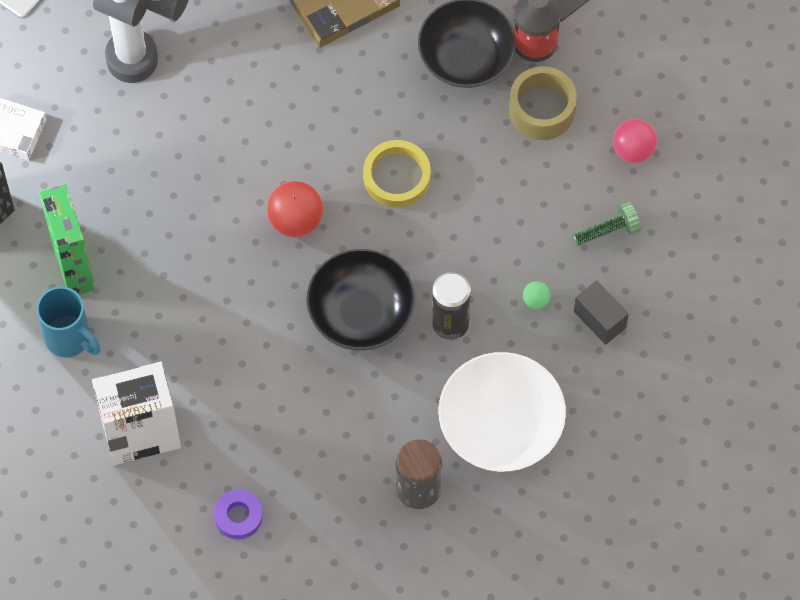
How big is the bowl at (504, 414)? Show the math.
True size ≈ 17.6 cm
Edges: (458, 368), (545, 455)
Size in the image = sqrt((545 - 458)^2 + (455 - 368)^2) = 123 px
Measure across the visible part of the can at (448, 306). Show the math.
True size ≈ 5.1 cm
Edges: (433, 306), (469, 306)
Size in the image = 469 - 433 = 36 px
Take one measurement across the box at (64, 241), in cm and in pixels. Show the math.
True size ≈ 4.2 cm
Edges: (53, 245), (82, 236)
Size in the image = sqrt((82 - 53)^2 + (245 - 236)^2) = 30 px
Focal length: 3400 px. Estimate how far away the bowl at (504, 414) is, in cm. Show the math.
Distance = focal length * true size / size in the image = 3400 * 17.6 / 123 = 486.5 cm
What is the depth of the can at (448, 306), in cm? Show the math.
Distance = focal length * true size / size in the image = 3400 * 5.1 / 36 = 481.7 cm
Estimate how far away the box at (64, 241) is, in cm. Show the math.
Distance = focal length * true size / size in the image = 3400 * 4.2 / 30 = 476.0 cm
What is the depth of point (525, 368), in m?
4.855
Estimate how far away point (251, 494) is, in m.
4.797
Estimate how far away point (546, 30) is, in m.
4.986
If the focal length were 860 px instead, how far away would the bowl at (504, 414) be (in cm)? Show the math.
Distance = focal length * true size / size in the image = 860 * 17.6 / 123 = 123.1 cm
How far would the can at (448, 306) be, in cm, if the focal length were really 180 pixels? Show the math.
Distance = focal length * true size / size in the image = 180 * 5.1 / 36 = 25.5 cm
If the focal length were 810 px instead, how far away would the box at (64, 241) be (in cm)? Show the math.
Distance = focal length * true size / size in the image = 810 * 4.2 / 30 = 113.4 cm
